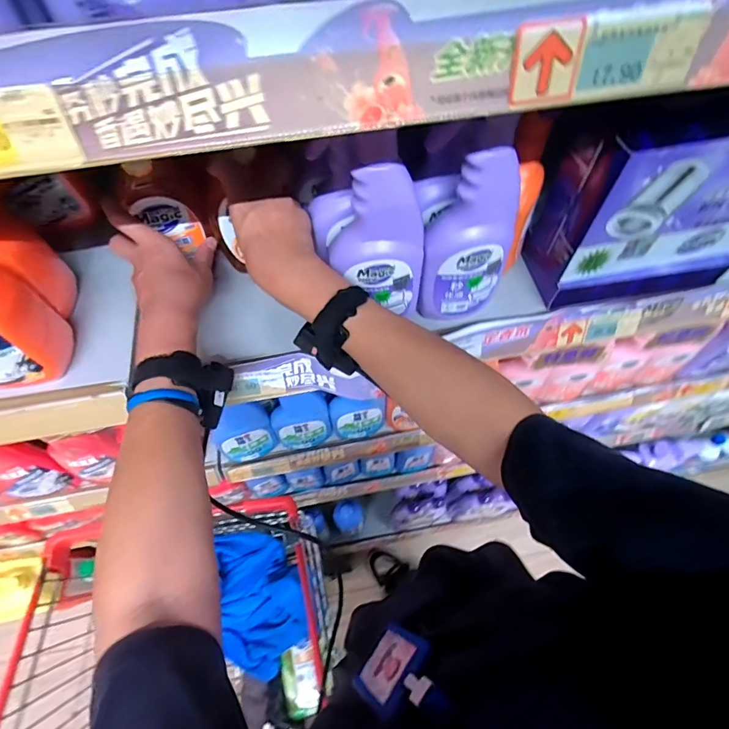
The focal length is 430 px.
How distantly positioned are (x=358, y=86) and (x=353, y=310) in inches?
7.08

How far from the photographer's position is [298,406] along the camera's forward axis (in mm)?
659

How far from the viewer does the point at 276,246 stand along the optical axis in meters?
0.400

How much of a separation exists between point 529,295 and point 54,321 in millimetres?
567

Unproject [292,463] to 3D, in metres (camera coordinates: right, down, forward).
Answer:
(-0.131, 0.180, 0.781)

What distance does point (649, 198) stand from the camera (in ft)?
1.331

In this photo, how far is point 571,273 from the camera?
0.483 m

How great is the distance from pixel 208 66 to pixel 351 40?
7.4cm

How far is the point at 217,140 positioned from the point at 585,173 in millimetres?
355

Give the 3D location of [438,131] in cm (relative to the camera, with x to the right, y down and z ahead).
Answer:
(5.8, -18.1, 33.5)

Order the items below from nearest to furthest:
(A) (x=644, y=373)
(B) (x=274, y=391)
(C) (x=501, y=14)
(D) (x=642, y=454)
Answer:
(C) (x=501, y=14), (B) (x=274, y=391), (A) (x=644, y=373), (D) (x=642, y=454)

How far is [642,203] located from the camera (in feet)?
1.340

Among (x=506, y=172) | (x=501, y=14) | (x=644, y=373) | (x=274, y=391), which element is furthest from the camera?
(x=644, y=373)

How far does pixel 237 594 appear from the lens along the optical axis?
0.882 m

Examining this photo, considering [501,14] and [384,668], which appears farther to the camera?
[384,668]

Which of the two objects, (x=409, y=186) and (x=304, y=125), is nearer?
(x=304, y=125)

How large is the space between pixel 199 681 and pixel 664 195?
1.764ft

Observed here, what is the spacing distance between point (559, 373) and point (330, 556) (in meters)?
0.896

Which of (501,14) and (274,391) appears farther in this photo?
(274,391)

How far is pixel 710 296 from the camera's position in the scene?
20.83 inches

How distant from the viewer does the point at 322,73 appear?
228 mm

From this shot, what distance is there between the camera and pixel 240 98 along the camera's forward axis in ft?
0.751

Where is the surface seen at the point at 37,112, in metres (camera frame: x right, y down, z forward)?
(-0.164, -0.126, 0.215)
